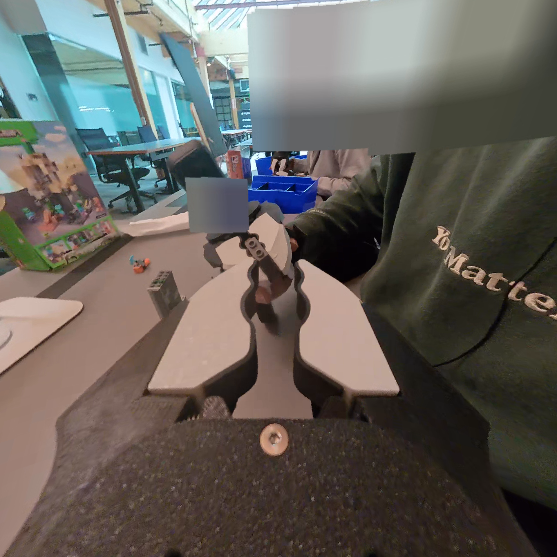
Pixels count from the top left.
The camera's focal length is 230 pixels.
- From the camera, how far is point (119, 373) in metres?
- 0.065 m
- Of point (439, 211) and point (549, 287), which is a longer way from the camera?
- point (439, 211)
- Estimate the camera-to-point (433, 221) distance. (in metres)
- 0.244 m
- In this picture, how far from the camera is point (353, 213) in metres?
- 0.390 m
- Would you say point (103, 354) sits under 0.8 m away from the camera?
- yes
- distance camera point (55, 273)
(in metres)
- 0.490 m
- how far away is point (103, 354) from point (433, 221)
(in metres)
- 0.427 m
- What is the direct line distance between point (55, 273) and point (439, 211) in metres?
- 0.684 m
